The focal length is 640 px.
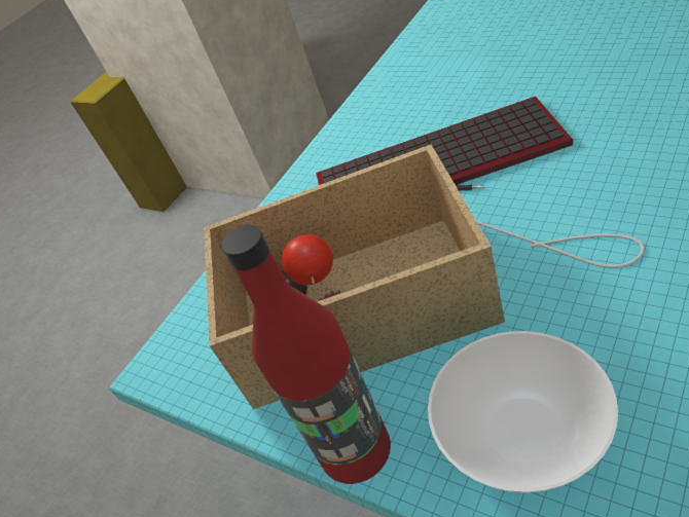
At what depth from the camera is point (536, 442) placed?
60.0 cm

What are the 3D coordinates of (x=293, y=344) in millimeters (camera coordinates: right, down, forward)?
(-39, 67, 493)

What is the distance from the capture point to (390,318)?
67.0 centimetres

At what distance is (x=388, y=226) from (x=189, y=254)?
51.98 inches

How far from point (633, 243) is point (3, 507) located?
5.046 feet

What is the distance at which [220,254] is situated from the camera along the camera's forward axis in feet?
2.611

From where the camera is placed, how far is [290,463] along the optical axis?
2.173 ft

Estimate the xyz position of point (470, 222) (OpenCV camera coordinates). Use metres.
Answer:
(0.131, -0.037, 0.664)

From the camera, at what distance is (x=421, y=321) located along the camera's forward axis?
68.3 centimetres

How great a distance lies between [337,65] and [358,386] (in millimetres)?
2310

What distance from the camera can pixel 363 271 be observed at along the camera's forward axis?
82.7cm

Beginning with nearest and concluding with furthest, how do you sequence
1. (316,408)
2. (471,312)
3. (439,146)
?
(316,408) < (471,312) < (439,146)

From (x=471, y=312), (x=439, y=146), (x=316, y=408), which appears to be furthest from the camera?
(x=439, y=146)

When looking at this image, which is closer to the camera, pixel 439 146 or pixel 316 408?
pixel 316 408

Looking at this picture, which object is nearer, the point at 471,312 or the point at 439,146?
the point at 471,312

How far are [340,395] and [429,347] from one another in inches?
7.97

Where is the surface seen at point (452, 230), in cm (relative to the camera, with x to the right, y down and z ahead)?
(13.6, -3.5, 80.1)

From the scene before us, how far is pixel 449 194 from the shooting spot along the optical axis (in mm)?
721

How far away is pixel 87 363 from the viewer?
1.812 meters

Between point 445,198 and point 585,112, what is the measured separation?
320 millimetres

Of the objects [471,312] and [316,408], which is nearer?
[316,408]

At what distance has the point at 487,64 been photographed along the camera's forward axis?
1.106 m

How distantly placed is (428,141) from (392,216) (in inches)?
7.78
